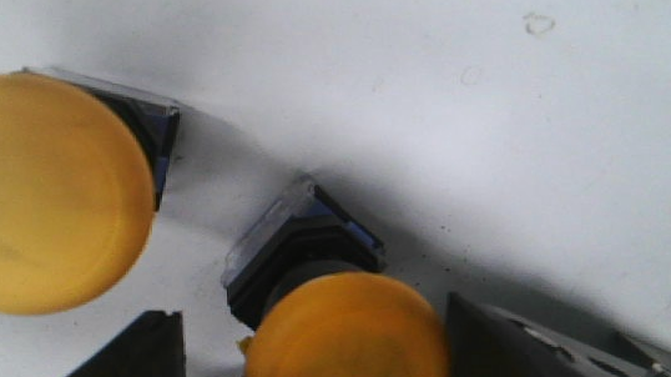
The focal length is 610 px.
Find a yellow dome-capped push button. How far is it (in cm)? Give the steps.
Location: (33, 187)
Edge pixels: (33, 75), (33, 312)
Size in the image = 312 − 75 = 237 px
True size ≈ 3.8 cm
Distance from the camera = focal length × true size ÷ size in the image = 610 × 3.8 ÷ 237 = 9.8 cm
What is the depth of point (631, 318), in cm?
20.6
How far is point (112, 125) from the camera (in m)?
0.096
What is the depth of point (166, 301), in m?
0.180
